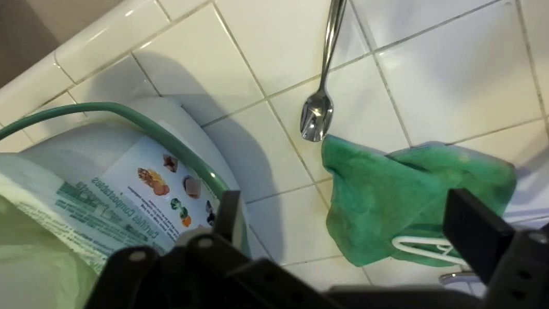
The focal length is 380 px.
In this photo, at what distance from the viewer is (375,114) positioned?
37.4 centimetres

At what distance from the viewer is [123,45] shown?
40.3 cm

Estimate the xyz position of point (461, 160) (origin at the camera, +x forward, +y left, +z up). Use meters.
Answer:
(0.368, -0.181, -0.006)

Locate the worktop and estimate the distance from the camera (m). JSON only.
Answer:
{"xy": [432, 81], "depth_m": 0.343}

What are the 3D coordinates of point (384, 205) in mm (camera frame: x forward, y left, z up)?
(415, -120, -55)

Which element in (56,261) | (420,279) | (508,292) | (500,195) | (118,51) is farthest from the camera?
(420,279)

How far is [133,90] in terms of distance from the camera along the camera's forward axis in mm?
433

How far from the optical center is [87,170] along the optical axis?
0.898 ft

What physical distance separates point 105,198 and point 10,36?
185.3cm

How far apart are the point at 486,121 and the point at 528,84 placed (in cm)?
4.5

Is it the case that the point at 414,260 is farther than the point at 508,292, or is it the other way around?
the point at 414,260

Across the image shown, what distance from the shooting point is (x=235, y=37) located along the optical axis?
14.49 inches

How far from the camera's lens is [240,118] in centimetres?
41.8

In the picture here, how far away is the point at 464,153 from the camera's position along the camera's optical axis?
0.37 metres

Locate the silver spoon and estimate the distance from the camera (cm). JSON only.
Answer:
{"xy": [317, 114], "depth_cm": 38.1}

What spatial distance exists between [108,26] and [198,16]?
0.338 ft

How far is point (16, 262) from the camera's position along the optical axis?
1.135 feet

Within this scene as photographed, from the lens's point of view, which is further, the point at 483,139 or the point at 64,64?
the point at 64,64

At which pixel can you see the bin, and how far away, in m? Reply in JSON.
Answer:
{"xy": [90, 148], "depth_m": 0.296}

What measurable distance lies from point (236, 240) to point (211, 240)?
0.060ft
